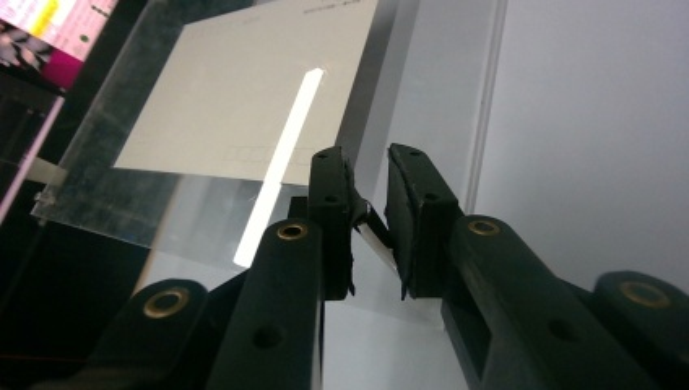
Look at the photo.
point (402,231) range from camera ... 0.090 metres
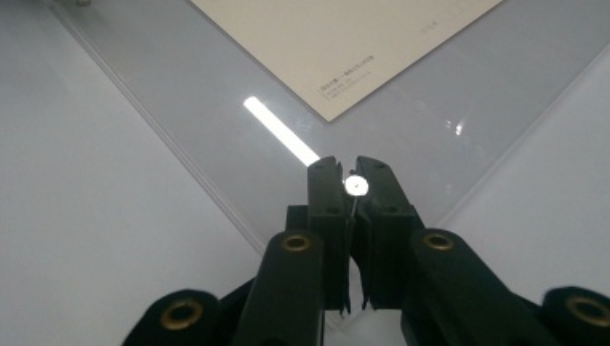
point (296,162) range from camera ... 0.161 metres
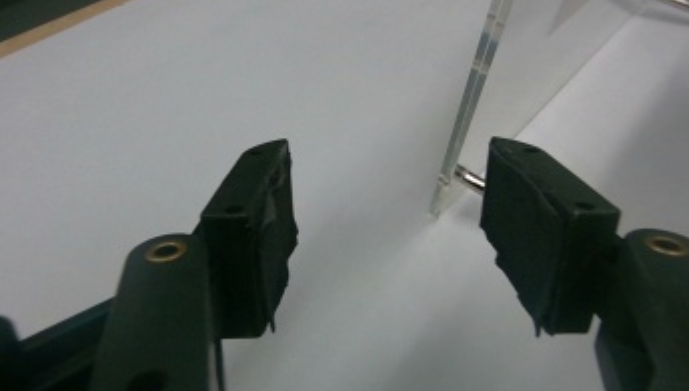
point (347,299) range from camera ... 0.156 metres
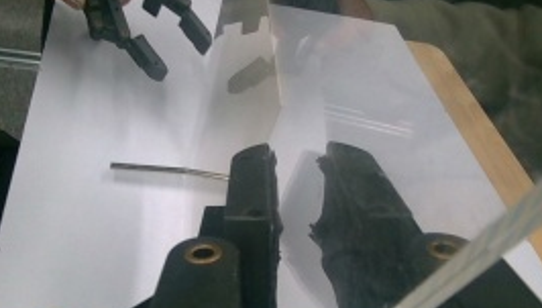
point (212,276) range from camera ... 0.065 metres
